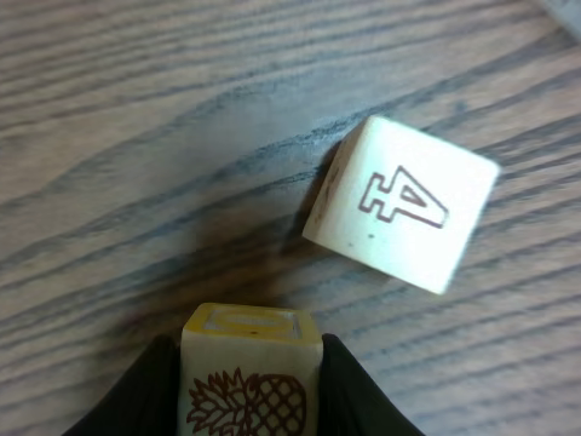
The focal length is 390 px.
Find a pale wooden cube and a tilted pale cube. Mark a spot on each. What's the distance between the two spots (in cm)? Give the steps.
Pale wooden cube: at (247, 394), depth: about 7.9 cm
Tilted pale cube: at (401, 205), depth: about 8.2 cm
Gap across the image: about 5.0 cm
Depth gap = 8.2 - 7.9 = 0.3 cm
Total distance = sqrt(gap across the image^2 + depth gap^2) = sqrt(5.0^2 + 0.3^2) = 5.0 cm
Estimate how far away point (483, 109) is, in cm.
11.0
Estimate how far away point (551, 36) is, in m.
0.11
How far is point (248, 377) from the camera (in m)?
0.08
